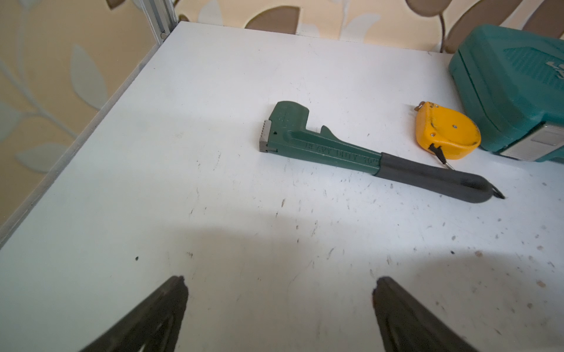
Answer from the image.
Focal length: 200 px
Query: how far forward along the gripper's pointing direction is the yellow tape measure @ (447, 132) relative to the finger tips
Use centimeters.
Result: 14.1 centimeters
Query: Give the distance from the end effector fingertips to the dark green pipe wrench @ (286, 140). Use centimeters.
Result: 12.5 centimeters
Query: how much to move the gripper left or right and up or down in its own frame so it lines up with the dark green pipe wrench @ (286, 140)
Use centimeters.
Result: right by 0.5 centimeters, then up by 3.0 centimeters
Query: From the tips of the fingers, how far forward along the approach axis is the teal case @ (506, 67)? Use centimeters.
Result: 18.2 centimeters
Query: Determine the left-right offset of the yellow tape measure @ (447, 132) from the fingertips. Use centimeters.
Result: right by 17.5 centimeters
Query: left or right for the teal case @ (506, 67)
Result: right
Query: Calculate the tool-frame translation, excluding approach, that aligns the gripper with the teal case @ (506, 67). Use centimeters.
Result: right by 25.0 centimeters, then up by 8.9 centimeters
